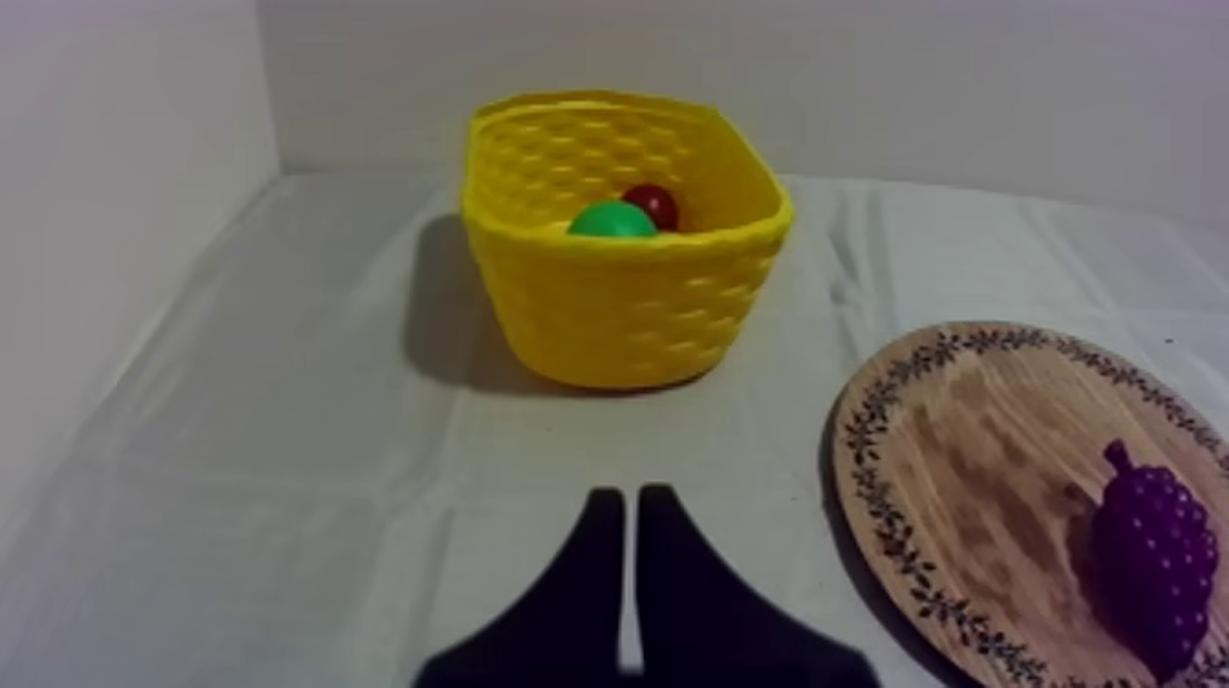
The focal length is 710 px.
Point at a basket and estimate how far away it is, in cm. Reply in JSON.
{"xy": [622, 302], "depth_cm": 38.4}
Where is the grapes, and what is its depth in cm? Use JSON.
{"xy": [1153, 560], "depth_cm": 27.7}
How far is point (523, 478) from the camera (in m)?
0.378
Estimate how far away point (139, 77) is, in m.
0.418
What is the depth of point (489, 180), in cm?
50.4
